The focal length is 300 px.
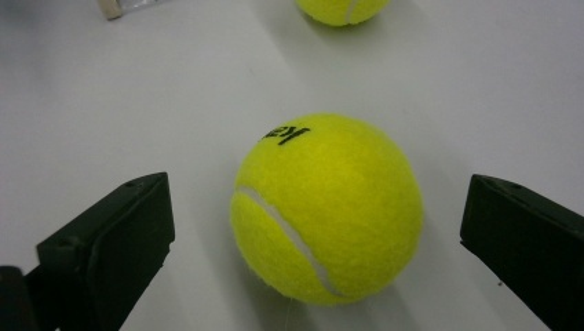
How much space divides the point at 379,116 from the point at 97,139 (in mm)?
155

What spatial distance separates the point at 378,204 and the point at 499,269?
3.6 cm

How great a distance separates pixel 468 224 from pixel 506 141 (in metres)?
0.10

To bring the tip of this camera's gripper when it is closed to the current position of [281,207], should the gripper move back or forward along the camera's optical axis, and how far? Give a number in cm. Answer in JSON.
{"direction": "back", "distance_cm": 3.0}

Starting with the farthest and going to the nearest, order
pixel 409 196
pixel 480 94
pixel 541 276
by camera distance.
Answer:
pixel 480 94 > pixel 409 196 > pixel 541 276

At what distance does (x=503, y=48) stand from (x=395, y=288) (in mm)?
158

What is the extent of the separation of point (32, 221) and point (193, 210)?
79mm

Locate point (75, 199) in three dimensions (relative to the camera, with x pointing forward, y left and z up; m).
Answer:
(0.149, 0.109, -0.017)

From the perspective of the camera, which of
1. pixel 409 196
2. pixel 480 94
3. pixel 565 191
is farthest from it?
pixel 480 94

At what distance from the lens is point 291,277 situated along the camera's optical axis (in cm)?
8.6

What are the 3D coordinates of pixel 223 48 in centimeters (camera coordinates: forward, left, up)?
(18.6, 4.2, 7.2)

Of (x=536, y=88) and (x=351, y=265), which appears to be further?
(x=536, y=88)

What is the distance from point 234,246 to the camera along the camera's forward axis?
0.14 metres

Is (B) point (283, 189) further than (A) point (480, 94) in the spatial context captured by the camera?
No

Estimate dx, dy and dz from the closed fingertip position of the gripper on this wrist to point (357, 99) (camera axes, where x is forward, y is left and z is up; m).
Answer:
(0.056, -0.028, 0.043)

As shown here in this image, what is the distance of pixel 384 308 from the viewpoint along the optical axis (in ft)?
0.41

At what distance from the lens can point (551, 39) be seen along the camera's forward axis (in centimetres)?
18.2

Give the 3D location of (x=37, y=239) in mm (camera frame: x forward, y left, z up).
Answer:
(142, 121, -35)

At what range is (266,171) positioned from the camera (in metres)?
0.09

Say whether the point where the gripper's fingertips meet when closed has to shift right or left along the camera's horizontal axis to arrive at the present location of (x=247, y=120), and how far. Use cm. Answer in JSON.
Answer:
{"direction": "left", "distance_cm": 3.3}

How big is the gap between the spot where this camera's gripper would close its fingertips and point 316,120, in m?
0.03

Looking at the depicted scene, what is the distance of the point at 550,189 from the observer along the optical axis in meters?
0.14

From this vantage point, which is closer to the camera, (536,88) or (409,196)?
(409,196)

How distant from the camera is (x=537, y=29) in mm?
185

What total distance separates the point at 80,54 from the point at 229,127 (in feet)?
0.37

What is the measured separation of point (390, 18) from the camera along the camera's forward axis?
0.19m

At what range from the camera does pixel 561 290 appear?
0.208 feet
